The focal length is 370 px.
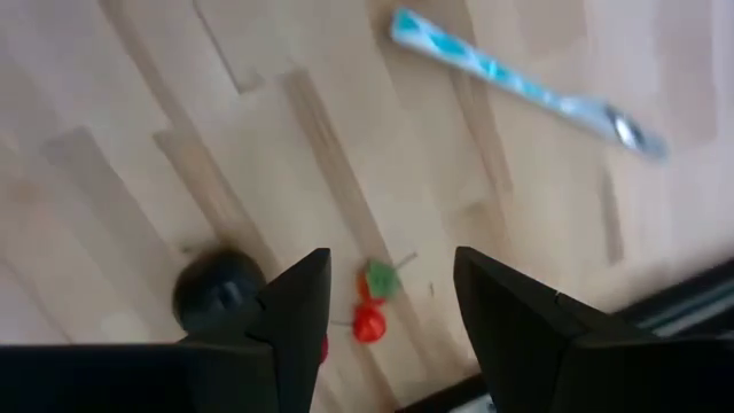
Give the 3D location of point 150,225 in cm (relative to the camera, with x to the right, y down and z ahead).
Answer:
(-13.5, 1.3, 23.5)

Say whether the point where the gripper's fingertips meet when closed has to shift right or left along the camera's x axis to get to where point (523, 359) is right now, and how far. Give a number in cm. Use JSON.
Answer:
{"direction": "right", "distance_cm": 2.0}

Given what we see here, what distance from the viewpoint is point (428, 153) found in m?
0.25

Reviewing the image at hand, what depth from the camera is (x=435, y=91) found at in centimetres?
23.7

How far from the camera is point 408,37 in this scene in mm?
214

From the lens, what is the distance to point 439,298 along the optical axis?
11.26 inches

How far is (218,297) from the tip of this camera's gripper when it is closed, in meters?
0.15

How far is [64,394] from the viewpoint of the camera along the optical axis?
36 millimetres

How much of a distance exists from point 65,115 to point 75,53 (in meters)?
0.04

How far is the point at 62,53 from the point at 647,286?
44.5cm

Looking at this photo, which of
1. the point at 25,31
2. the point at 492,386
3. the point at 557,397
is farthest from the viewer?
the point at 25,31

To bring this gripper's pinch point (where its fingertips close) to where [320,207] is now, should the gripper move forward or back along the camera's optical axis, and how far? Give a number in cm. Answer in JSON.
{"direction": "forward", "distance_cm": 14.0}

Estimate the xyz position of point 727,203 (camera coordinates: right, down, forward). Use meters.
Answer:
(0.293, -0.001, 0.298)

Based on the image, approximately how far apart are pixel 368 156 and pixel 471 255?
0.15m

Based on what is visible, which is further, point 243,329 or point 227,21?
point 227,21

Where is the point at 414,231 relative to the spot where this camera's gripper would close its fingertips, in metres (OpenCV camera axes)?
(0.025, 0.000, 0.156)

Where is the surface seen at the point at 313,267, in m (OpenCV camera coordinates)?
(-0.012, 0.015, 0.089)

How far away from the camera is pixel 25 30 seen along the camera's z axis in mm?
194

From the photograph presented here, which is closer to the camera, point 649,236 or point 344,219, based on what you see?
point 344,219

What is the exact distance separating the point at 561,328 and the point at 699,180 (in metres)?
0.32

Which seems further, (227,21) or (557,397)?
(227,21)

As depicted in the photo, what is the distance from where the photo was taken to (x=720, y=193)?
29.5 centimetres

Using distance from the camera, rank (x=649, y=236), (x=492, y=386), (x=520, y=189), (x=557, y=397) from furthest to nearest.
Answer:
(x=649, y=236) > (x=520, y=189) > (x=492, y=386) > (x=557, y=397)

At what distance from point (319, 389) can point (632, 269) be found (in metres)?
0.27

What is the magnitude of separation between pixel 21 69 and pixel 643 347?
0.28m

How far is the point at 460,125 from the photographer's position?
0.25m

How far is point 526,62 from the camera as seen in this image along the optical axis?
0.787 ft
